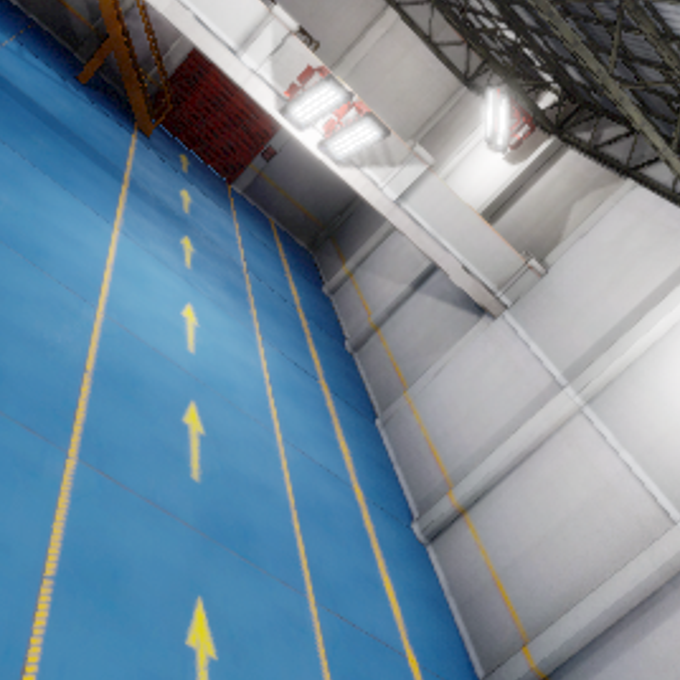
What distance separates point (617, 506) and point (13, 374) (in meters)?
9.40

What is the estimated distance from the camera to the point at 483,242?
1786 centimetres

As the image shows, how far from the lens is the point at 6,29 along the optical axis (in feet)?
71.2

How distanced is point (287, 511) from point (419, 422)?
258 inches

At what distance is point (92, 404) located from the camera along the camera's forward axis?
10.6m

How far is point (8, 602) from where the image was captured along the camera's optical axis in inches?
277

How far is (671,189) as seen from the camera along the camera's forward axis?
17.0 m

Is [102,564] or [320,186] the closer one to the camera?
[102,564]

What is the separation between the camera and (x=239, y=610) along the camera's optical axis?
9611 mm

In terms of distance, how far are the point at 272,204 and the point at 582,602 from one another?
19871mm

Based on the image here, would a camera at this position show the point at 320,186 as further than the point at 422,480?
Yes

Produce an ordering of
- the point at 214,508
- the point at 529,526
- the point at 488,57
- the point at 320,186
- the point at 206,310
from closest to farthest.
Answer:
the point at 214,508, the point at 529,526, the point at 206,310, the point at 488,57, the point at 320,186

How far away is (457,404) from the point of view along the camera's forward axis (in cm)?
1791

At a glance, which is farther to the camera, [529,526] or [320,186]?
[320,186]

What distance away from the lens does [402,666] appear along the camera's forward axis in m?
11.6

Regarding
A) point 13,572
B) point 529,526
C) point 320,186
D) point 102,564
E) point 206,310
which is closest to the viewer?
point 13,572

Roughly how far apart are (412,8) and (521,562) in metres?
19.6

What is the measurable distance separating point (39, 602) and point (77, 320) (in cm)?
556

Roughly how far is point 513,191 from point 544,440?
8.80 metres

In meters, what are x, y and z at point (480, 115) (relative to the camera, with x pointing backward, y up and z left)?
(-26.39, 7.23, -4.46)

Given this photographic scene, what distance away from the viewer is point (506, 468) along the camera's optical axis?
15.5 metres

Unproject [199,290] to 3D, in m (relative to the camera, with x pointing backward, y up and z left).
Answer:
(-17.34, 1.06, 3.08)

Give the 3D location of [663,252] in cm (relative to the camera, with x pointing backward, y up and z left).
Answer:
(-1600, 169, -620)
